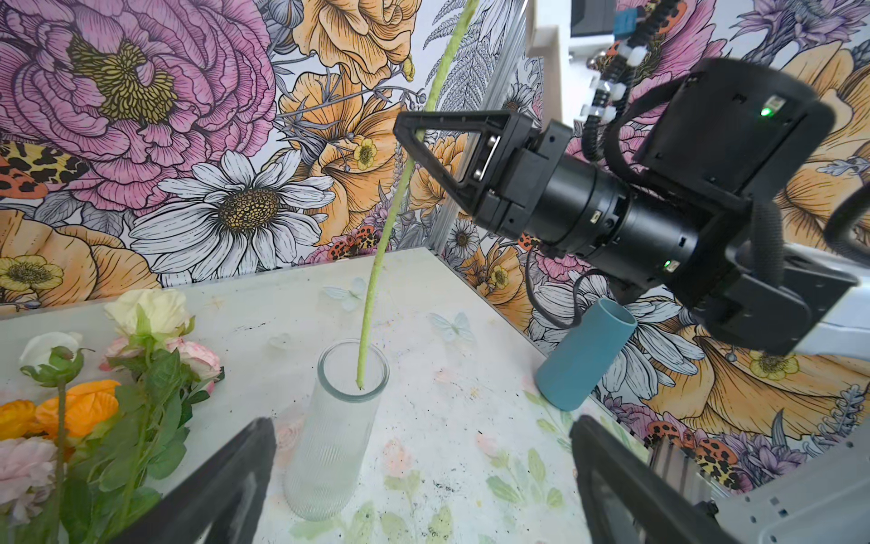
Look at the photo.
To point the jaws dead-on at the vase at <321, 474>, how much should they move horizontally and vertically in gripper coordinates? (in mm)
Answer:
left 103 / down 237
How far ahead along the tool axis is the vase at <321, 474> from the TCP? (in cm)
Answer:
13.0
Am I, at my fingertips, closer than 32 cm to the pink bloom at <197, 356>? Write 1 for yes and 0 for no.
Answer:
0
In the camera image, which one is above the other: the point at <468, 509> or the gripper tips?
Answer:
the gripper tips
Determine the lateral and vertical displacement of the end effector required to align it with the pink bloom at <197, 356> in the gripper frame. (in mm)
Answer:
left 288 / down 190
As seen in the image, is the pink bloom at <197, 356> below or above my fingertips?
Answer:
above
